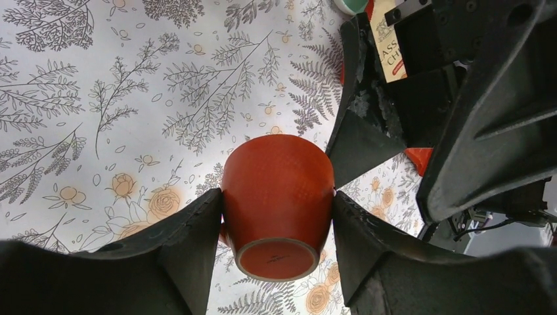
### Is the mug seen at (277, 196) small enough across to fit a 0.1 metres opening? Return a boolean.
true

